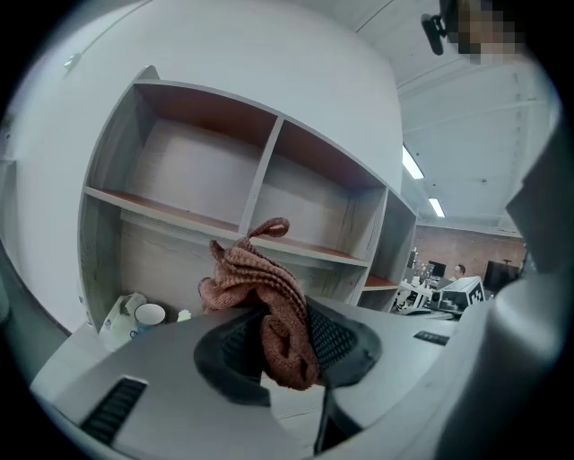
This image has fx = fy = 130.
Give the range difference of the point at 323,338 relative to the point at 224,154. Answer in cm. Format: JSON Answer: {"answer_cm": -21}
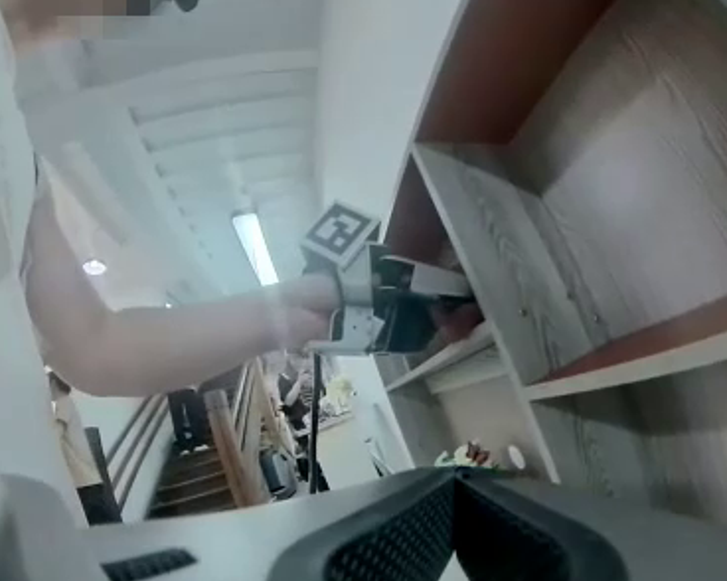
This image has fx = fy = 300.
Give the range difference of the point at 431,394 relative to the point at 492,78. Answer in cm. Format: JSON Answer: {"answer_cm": 57}
